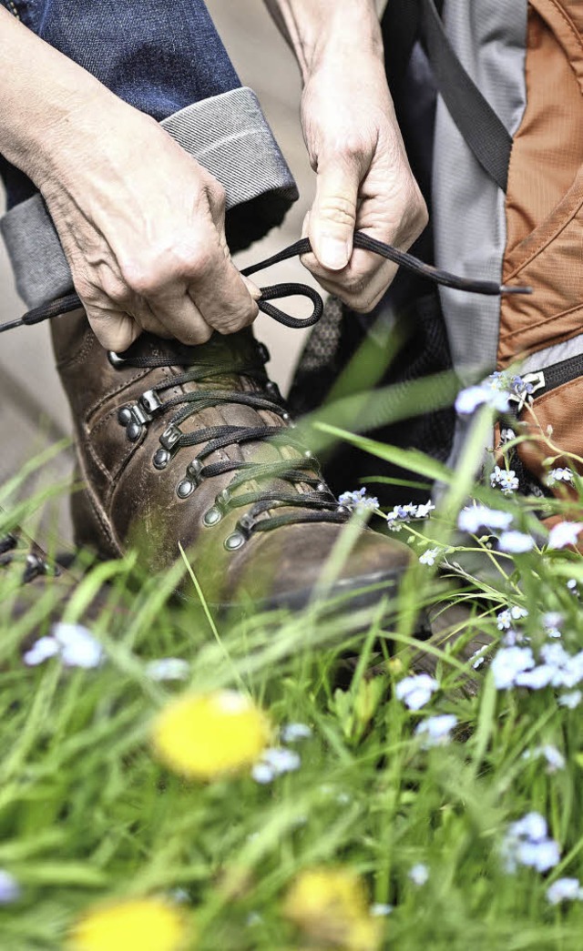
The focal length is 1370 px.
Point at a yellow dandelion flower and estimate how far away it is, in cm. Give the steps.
Pixel: (210, 734)
Edge pixels: (152, 741), (269, 727)
Size in the image = √((269 − 152)² + (741 − 727)²) = 118 px
True size ≈ 4.5 cm
Distance = focal length × true size / size in the image = 1370 × 4.5 / 118 = 52.2 cm
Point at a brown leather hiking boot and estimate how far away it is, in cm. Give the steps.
Pixel: (206, 470)
Edge pixels: (51, 328), (369, 601)
Size in the image = √((369 − 51)² + (601 − 328)²) = 419 px
True size ≈ 24.2 cm
Distance = focal length × true size / size in the image = 1370 × 24.2 / 419 = 79.1 cm
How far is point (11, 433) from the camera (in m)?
1.018
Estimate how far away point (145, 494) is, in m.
0.797
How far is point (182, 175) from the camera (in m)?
0.751
